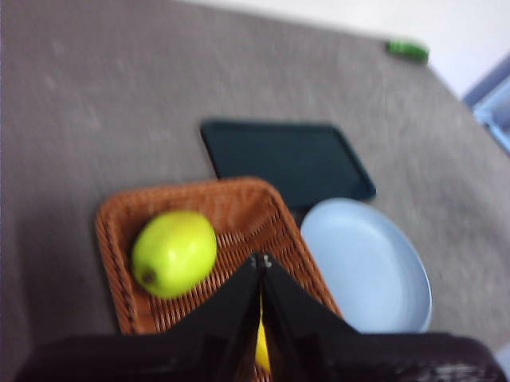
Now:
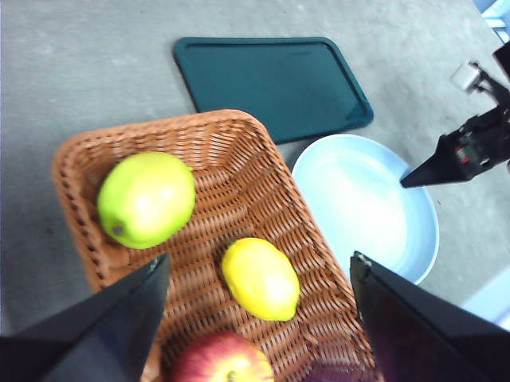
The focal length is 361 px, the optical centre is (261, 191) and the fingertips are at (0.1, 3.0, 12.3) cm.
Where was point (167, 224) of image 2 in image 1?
[192, 275]
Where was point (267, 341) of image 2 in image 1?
out of view
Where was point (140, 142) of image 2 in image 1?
[171, 202]
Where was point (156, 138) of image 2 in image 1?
[185, 199]
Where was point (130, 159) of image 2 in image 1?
[162, 216]
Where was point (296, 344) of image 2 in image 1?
out of view
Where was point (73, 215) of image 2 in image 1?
[111, 263]
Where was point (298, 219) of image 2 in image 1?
[309, 279]
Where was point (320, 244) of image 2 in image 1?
[329, 302]
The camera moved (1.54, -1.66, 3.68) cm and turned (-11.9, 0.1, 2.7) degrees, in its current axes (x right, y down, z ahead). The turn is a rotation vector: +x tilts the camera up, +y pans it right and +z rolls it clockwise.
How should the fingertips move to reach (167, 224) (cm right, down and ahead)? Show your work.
Same point in image 1: (192, 275)
Lens distortion: small
Corrected for the turn = (192, 275) rotated by (11.9, -0.1, -2.7) degrees = (195, 202)
Parallax in x = 195 - 167 = 28 px
Pixels from centre = 195 - 261 = -66 px
Depth = (focal length × move right - pixels from centre × move ahead) / parallax = (361 × 1.54 - (-66) × 3.68) / 28 = (555.94 - (-242.88)) / 28 = 798.82 / 28 = 28.5 cm
Right of the camera = (x - centre x) × depth / focal length = (167 - 261) × 28.5 / 361 = -7.4 cm
Down from the camera = (y - centre y) × depth / focal length = (224 - 191) × 28.5 / 361 = 2.6 cm
From the fingertips = (right, down, depth) - fingertips = (-7.4, 2.6, 28.5) - (0.1, 3.0, 12.3) = (-7.5, -0.4, 16.2) cm
Would the fingertips close on that exact spot? no
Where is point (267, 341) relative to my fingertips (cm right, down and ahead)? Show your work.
Same point in image 1: out of view, so can't triangulate
Estimated depth ≈ 33.8 cm
Right of the camera = (x - centre x) × depth / focal length = (267 - 261) × 33.8 / 361 = 0.6 cm
Down from the camera = (y - centre y) × depth / focal length = (341 - 191) × 33.8 / 361 = 14.0 cm
From the fingertips = (right, down, depth) - fingertips = (0.6, 14.0, 33.8) - (0.1, 3.0, 12.3) = (0.5, 11.0, 21.5) cm
Would the fingertips close on that exact spot? no
